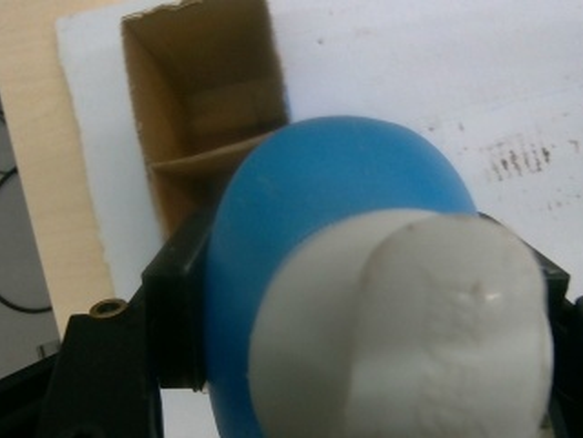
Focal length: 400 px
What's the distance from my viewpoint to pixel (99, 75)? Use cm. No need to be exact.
~43 cm

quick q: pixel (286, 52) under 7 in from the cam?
No

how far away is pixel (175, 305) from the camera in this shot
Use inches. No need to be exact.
~3 in

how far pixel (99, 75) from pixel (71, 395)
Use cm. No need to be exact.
~45 cm

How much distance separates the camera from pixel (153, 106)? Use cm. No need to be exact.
~30 cm

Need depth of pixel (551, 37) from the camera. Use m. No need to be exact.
~0.41 m

